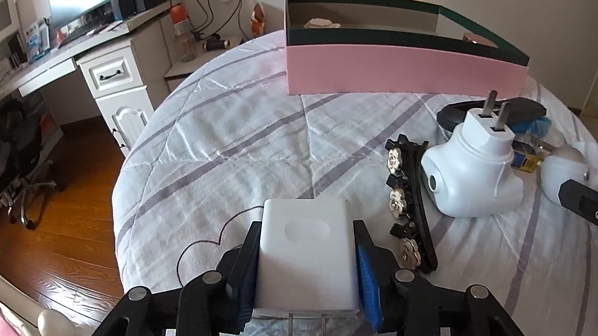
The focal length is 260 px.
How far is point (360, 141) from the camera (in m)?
0.171
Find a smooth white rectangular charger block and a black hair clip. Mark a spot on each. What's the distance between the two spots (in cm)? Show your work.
Smooth white rectangular charger block: pixel (307, 274), depth ~ 8.9 cm
Black hair clip: pixel (416, 252), depth ~ 10.0 cm
Offset across the image ~ 4.8 cm
Depth offset = 10.0 - 8.9 = 1.1 cm
Distance = sqrt(offset across the image**2 + depth offset**2) = sqrt(4.8**2 + 1.1**2) = 4.9 cm
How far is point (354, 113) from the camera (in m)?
0.196
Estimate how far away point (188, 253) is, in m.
0.112
